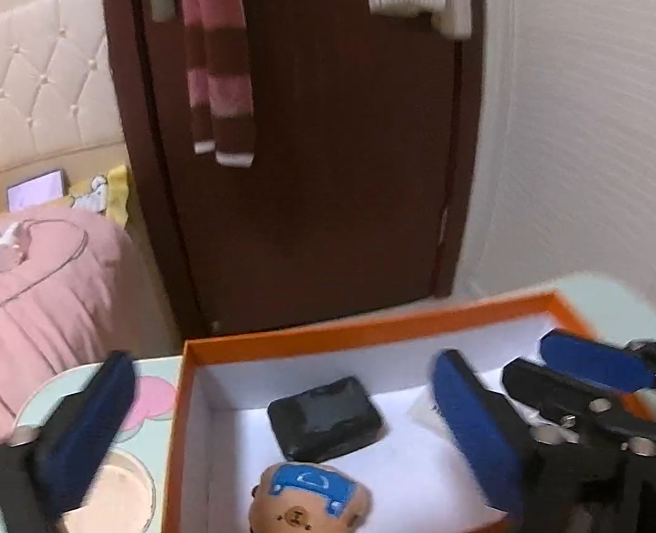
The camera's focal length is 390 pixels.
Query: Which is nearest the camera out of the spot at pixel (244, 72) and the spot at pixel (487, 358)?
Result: the spot at pixel (487, 358)
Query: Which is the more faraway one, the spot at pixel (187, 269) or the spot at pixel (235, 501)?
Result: the spot at pixel (187, 269)
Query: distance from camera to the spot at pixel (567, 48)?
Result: around 55 cm
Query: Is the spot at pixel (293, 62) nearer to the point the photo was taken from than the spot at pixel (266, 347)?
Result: nope
